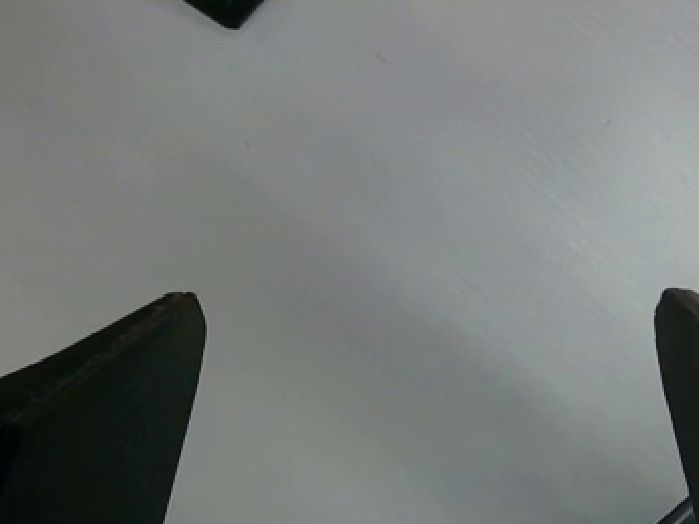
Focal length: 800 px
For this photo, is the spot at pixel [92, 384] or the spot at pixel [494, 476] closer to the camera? The spot at pixel [92, 384].
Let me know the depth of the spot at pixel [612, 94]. 0.373 meters.
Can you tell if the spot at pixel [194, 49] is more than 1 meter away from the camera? No.
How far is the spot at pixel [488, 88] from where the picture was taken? 0.387 meters.
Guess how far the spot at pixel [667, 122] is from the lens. 0.370 meters.
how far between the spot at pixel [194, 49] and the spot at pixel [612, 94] 0.218 meters.
